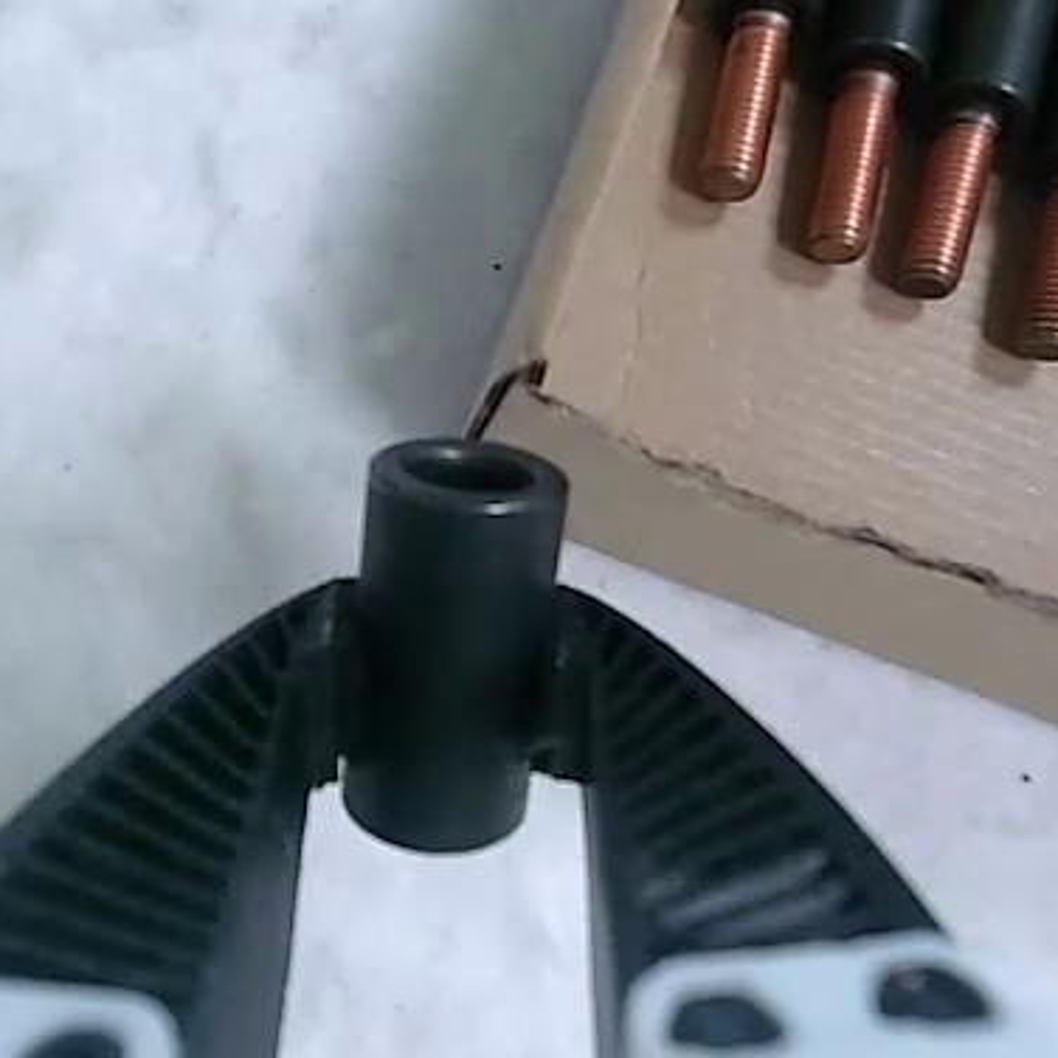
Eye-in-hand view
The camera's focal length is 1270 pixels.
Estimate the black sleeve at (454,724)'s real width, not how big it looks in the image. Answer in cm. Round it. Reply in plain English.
Just about 2 centimeters.
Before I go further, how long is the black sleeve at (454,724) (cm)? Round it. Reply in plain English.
I'd put the black sleeve at (454,724) at 4 centimeters.
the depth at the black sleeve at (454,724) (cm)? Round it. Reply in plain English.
12 centimeters, roughly.
